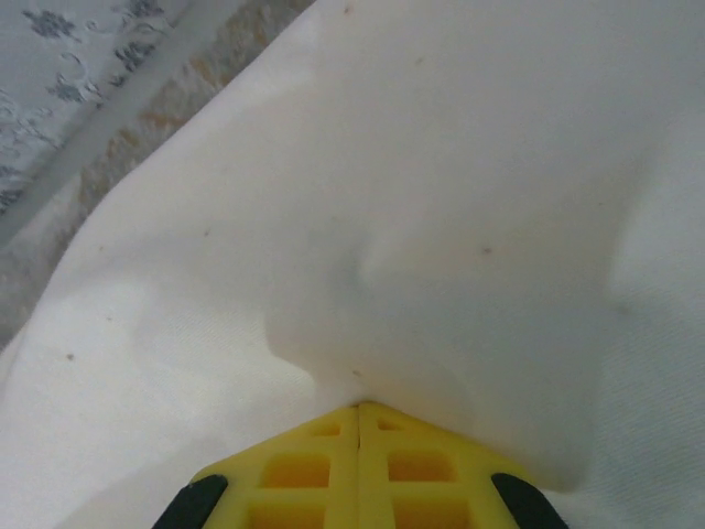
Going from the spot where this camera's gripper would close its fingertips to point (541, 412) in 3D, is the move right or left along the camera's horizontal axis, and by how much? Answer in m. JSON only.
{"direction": "right", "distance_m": 0.036}

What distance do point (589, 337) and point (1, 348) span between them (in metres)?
0.227

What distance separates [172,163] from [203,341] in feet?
0.180

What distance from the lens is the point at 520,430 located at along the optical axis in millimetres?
85

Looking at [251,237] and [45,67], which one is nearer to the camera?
[251,237]

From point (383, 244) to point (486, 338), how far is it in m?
0.031

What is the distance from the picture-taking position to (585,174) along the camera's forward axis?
0.282 ft

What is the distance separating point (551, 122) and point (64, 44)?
172 millimetres

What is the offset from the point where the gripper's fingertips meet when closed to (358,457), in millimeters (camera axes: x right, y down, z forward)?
(0, -4, -24)

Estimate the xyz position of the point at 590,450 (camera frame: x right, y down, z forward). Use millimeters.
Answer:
(44, 35, 80)

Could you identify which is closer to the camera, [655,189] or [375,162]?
[655,189]

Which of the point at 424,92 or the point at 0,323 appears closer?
the point at 424,92

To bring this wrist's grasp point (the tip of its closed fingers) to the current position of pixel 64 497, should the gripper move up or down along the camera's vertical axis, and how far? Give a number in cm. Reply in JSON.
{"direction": "down", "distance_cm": 3.8}

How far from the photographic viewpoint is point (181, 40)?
156 millimetres

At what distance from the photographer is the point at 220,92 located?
0.403 ft

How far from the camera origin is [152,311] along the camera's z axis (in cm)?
12.4

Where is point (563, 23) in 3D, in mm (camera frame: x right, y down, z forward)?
(44, -51, 90)

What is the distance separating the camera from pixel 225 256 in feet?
0.390

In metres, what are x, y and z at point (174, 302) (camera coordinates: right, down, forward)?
(-0.051, 0.011, 0.122)

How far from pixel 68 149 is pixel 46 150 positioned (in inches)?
0.48

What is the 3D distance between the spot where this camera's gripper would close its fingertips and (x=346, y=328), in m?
0.022

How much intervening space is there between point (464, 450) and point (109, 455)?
0.115 m

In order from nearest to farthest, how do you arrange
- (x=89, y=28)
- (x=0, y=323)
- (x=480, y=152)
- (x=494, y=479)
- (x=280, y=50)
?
(x=494, y=479) → (x=480, y=152) → (x=280, y=50) → (x=89, y=28) → (x=0, y=323)

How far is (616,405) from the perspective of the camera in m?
0.078

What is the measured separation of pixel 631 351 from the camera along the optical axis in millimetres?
79

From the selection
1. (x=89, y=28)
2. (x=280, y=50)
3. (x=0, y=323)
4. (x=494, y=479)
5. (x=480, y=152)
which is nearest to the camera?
(x=494, y=479)

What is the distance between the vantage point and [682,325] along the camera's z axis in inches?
2.98
